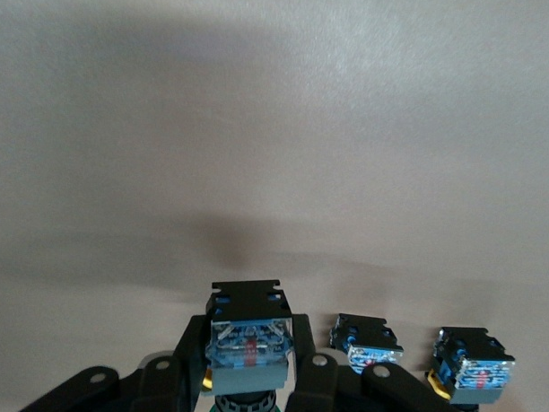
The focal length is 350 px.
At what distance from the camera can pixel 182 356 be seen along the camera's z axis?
0.122 metres

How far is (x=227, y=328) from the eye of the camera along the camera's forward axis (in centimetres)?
13.6

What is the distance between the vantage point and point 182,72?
0.159m

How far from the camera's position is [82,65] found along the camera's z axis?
0.155 m

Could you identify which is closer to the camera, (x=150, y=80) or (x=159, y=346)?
(x=150, y=80)

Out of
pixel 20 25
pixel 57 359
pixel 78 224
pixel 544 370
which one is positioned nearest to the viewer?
pixel 20 25

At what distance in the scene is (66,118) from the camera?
16.3 cm

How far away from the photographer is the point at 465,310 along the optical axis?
229 millimetres

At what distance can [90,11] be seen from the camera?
0.146 m

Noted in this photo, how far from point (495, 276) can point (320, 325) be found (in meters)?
0.116

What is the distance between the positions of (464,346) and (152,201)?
21.0cm

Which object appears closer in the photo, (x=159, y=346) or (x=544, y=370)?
(x=159, y=346)

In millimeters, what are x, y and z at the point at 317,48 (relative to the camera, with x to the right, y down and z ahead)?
(20, -72, 159)

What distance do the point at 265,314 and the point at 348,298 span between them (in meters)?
0.093

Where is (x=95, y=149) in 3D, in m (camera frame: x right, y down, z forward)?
(-0.089, -0.028, 0.170)

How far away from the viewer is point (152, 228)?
0.189 metres

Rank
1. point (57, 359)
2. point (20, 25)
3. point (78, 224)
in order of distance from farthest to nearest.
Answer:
1. point (57, 359)
2. point (78, 224)
3. point (20, 25)

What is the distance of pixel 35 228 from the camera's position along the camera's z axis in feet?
0.604

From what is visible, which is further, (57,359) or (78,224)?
(57,359)

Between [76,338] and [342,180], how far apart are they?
7.47 inches

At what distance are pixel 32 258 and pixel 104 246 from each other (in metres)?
0.041

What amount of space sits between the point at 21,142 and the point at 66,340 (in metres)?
0.126

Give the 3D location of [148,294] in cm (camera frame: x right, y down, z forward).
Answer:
(-7.5, 5.3, 20.6)
